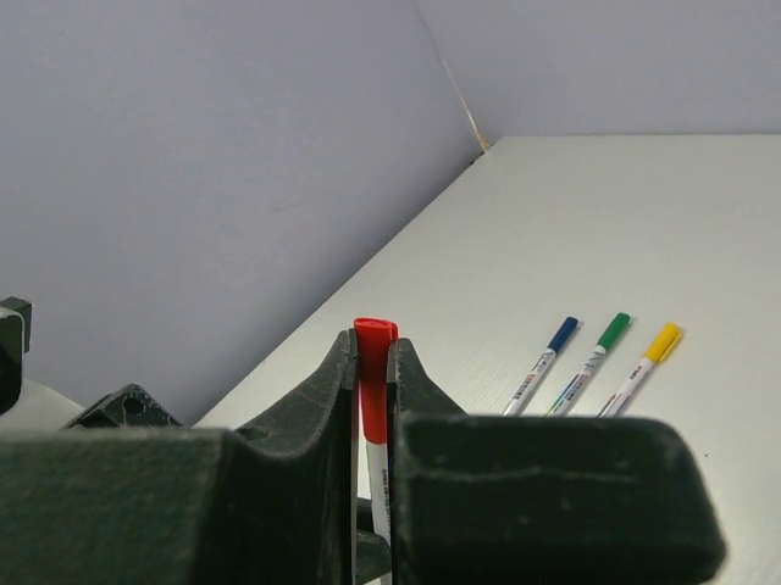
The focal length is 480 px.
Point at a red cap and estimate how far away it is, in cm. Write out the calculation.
Pixel: (375, 334)
Opposite edges: (375, 319), (375, 443)
Apparent span = 443 - 319 = 124 px
True span ≈ 4.0 cm
Depth = focal length · true span / apparent span = 480 · 4.0 / 124 = 15.5 cm
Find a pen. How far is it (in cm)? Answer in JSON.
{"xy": [665, 341], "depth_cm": 40.4}
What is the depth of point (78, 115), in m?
0.55
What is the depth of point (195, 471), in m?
0.04
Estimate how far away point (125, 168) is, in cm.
59.1
